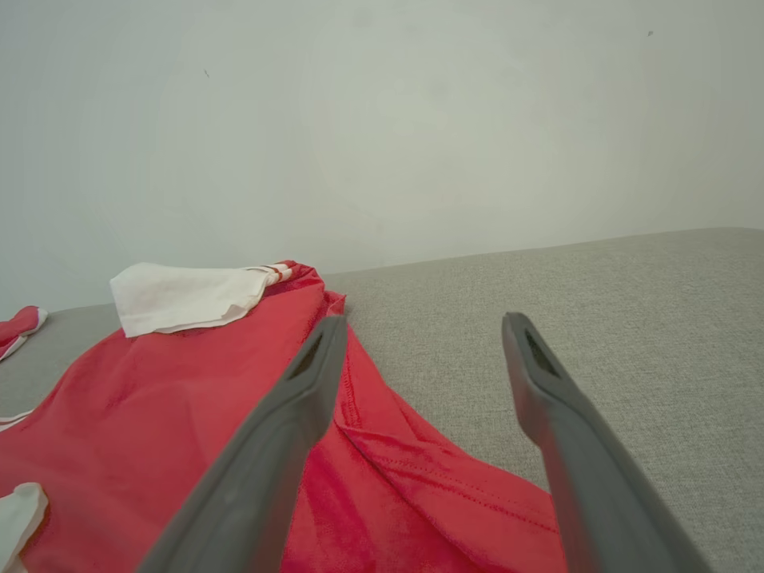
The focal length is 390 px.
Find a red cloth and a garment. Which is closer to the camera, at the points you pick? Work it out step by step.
Red cloth: pixel (407, 507), depth ≈ 18.2 cm
Garment: pixel (172, 300), depth ≈ 33.1 cm
Comparison: 18.2 < 33.1
Answer: red cloth
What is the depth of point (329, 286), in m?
0.428
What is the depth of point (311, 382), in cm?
8.5
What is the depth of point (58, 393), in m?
0.283
